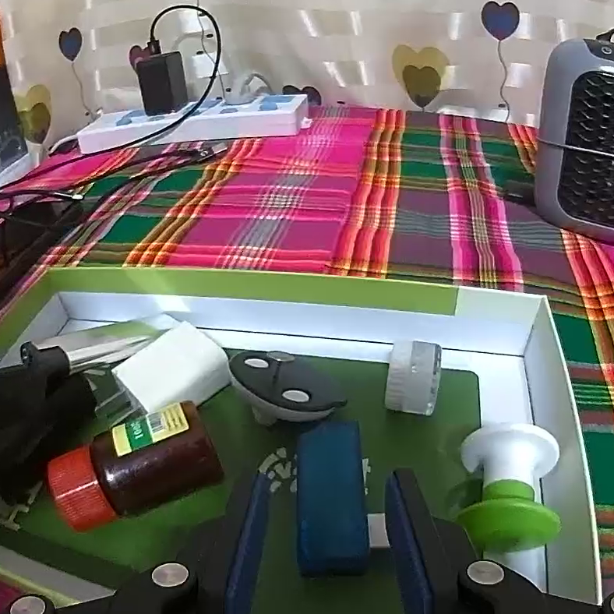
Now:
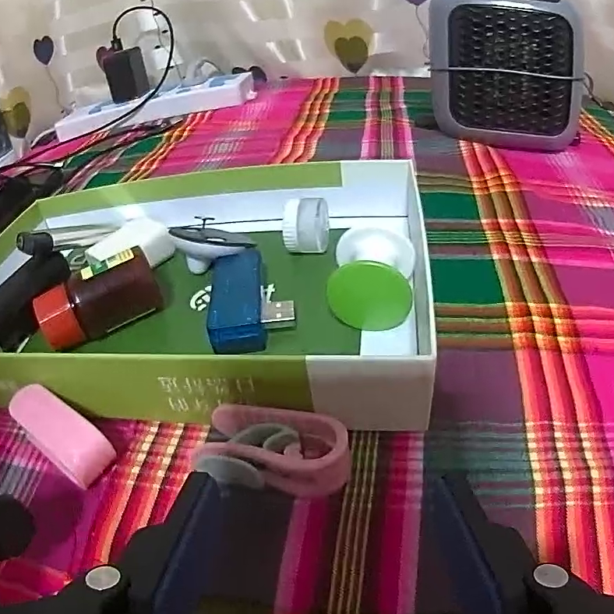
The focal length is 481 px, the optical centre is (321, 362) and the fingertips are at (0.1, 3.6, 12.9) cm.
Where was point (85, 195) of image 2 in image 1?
[111, 272]
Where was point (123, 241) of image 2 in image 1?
[165, 372]
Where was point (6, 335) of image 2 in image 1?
[11, 486]
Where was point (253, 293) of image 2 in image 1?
[354, 498]
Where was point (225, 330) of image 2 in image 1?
[321, 560]
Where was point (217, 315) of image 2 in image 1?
[309, 533]
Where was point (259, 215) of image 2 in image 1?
[341, 333]
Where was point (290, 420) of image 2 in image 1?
out of view
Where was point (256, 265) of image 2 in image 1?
[355, 447]
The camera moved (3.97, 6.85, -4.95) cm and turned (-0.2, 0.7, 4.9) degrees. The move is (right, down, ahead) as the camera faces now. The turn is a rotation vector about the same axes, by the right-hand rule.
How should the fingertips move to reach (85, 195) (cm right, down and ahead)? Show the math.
Same point in image 1: (111, 272)
Lens distortion: too large to triangulate
Estimated depth: about 25.8 cm
Right of the camera: about -14.6 cm
Down from the camera: about -10.2 cm
Offset = (right, down, depth) - fingertips = (-14.6, -10.2, 25.8) - (0.1, 3.6, 12.9) = (-14.7, -13.8, 12.9) cm
If I closed now, would that point be between the fingertips? no
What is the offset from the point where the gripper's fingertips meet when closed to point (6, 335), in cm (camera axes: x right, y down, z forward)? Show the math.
Same point in image 1: (11, 486)
Lens distortion: too large to triangulate
Estimated depth: about 19.5 cm
Right of the camera: about -15.1 cm
Down from the camera: about -1.3 cm
Offset = (right, down, depth) - fingertips = (-15.1, -1.3, 19.5) - (0.1, 3.6, 12.9) = (-15.2, -4.9, 6.6) cm
If I closed now, would that point be between the fingertips? no
